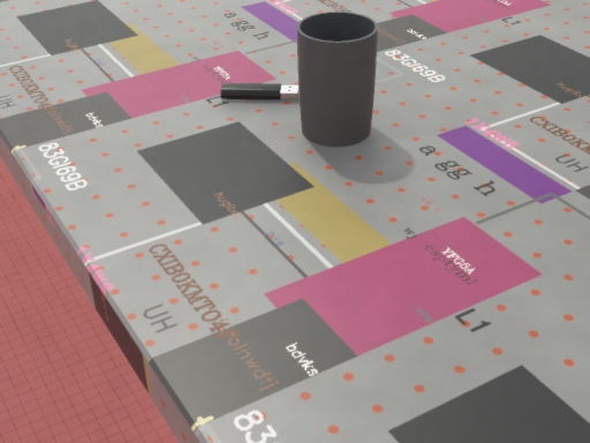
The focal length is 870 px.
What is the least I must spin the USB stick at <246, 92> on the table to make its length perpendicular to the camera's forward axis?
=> Approx. 4 degrees
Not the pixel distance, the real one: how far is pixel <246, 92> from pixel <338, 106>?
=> Approx. 0.092 m
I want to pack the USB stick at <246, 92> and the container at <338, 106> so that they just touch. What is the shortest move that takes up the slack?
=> Approx. 0.025 m
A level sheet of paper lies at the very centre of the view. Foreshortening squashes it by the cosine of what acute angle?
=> Approx. 55 degrees
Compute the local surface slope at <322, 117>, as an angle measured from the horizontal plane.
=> Approx. 87 degrees
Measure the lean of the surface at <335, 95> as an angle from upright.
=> Approx. 2 degrees
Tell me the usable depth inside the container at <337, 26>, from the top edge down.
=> Approx. 0.062 m
